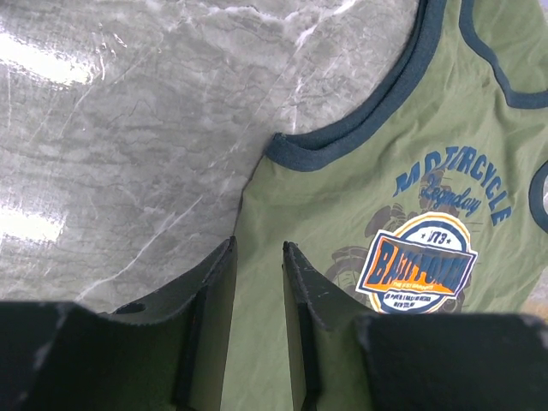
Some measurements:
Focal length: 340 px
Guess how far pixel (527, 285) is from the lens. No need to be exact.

I'd say 0.49 metres.

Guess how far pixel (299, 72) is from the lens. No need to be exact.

I'd say 0.24 metres.

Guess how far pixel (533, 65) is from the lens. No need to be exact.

I'd say 0.35 metres.

